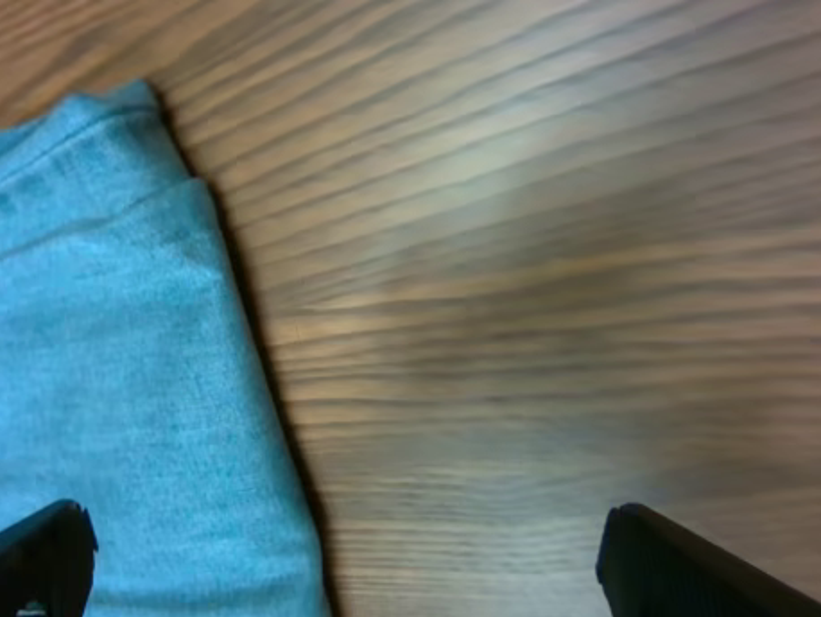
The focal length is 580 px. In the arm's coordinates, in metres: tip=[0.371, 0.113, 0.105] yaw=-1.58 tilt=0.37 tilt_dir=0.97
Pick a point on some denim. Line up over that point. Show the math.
Denim: at (18, 364)
Going straight down, the gripper lands at: (449, 349)
Gap right in the picture ~ -0.184 m
Gap up in the picture ~ -0.021 m
Picture right, in the arm's axes = (cos(yaw), sin(yaw)) = (cos(-1.58), sin(-1.58)) = (-0.009, -1.000)
Picture up, in the arm's axes = (-sin(yaw), cos(yaw)) = (1.000, -0.009)
Move = gap right * picture right + gap up * picture up = -0.184 * (-0.009, -1.000) + (-0.021) * (1.000, -0.009) = (-0.019, 0.184) m
Goal = tip + move = (0.371, 0.113) + (-0.019, 0.184) = (0.352, 0.297) m
Distance to move = sqrt((-0.019)**2 + 0.184**2) = 0.185 m
Lined up already (within 0.02 m)? 0.185 >= 0.02, so no
